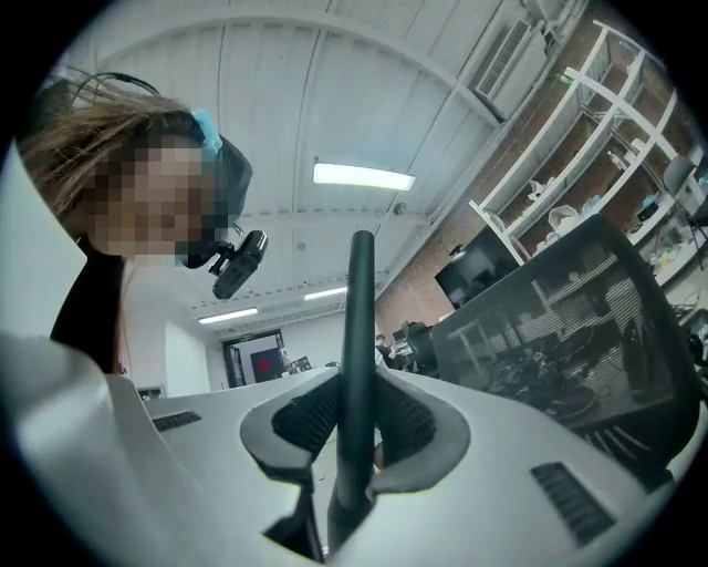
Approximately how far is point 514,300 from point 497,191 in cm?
207.7

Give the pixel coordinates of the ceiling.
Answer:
[331, 100]

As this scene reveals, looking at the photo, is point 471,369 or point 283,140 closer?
point 471,369

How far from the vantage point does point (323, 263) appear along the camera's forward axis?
136.92 inches

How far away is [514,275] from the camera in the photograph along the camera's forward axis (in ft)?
0.946

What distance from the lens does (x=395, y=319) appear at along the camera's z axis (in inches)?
192.77

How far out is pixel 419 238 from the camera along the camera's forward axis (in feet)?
11.427

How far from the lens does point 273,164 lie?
1.487 metres

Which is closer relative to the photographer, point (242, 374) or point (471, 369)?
point (471, 369)

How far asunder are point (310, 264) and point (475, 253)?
2920 millimetres

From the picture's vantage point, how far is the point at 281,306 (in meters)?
4.460

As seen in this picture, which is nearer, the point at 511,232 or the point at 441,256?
the point at 511,232

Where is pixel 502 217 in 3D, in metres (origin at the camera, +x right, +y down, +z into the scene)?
(2.117, -1.037, 1.916)

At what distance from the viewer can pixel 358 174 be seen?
160.3cm

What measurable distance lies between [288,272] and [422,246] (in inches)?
115.80

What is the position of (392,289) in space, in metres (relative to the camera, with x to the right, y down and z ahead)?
(0.973, 0.047, 4.837)

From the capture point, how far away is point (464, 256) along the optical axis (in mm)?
2242

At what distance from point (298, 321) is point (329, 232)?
3.625 metres
